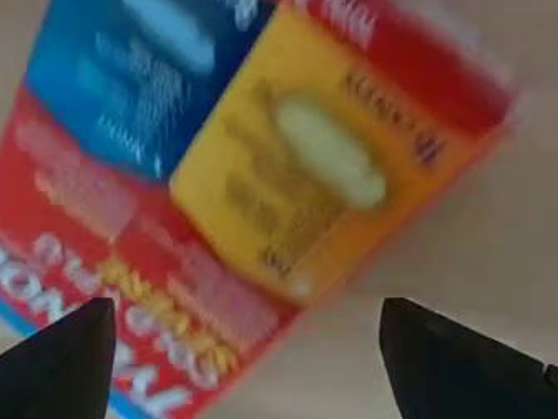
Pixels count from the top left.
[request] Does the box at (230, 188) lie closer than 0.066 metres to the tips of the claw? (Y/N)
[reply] Y
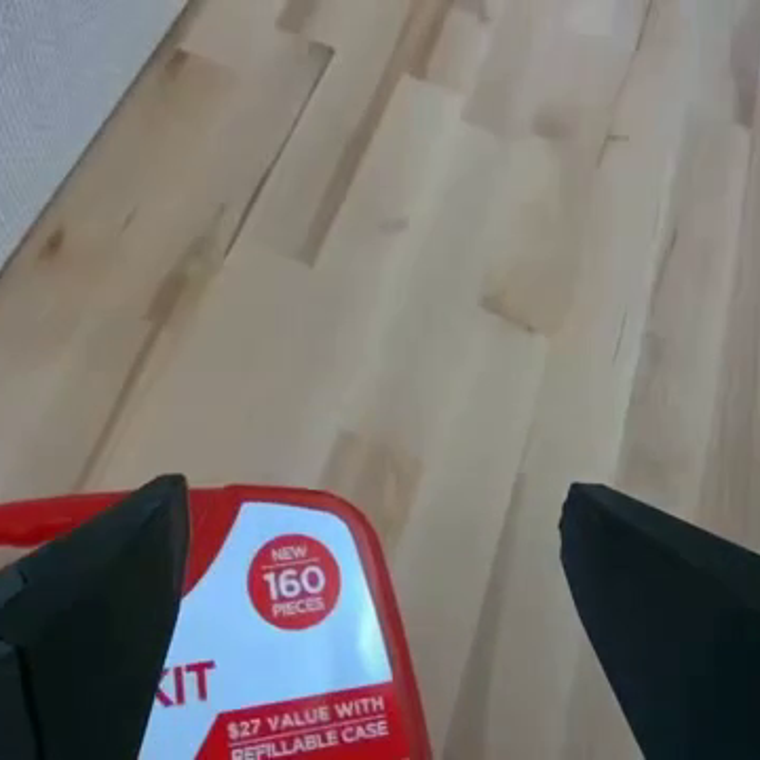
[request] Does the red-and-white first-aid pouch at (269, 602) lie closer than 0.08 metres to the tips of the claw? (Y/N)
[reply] N
